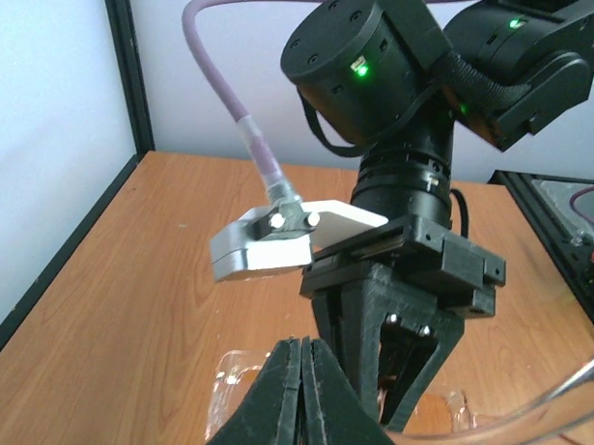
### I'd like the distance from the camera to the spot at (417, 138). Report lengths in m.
0.219 meters.

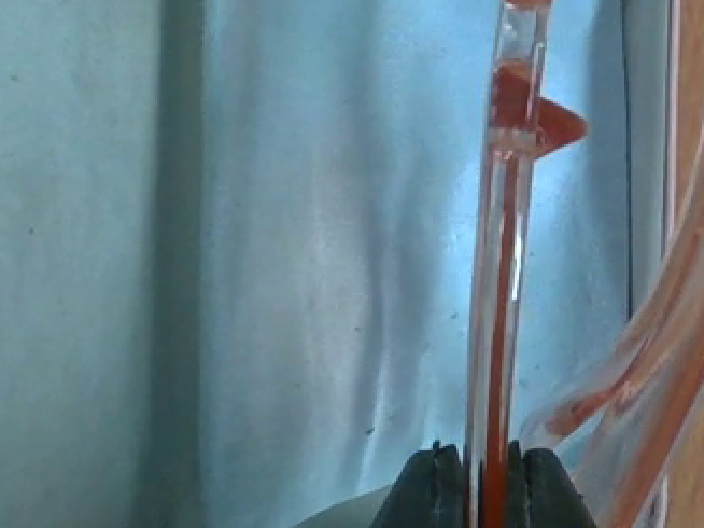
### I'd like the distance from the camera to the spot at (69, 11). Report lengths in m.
0.101 meters.

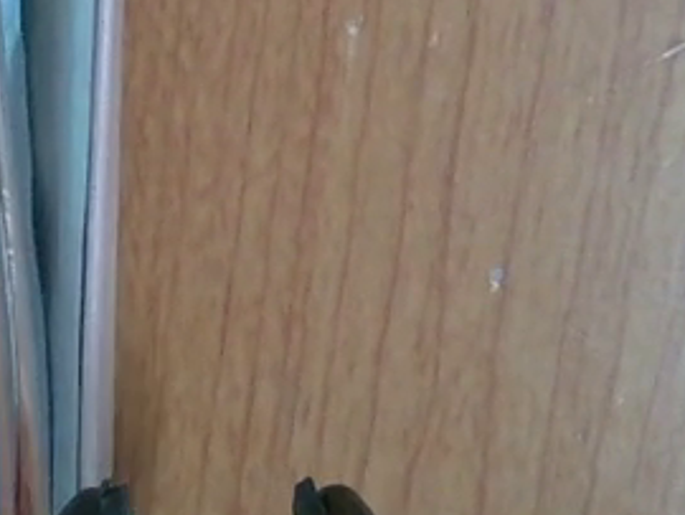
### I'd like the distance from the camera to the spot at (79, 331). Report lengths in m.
0.112 meters.

